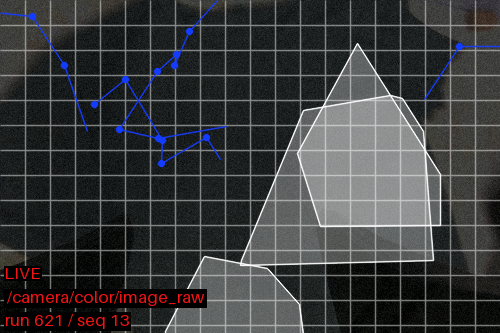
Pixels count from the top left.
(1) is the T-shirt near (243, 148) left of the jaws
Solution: No.
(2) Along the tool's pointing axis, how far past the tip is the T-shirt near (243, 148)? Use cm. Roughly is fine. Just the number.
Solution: 17
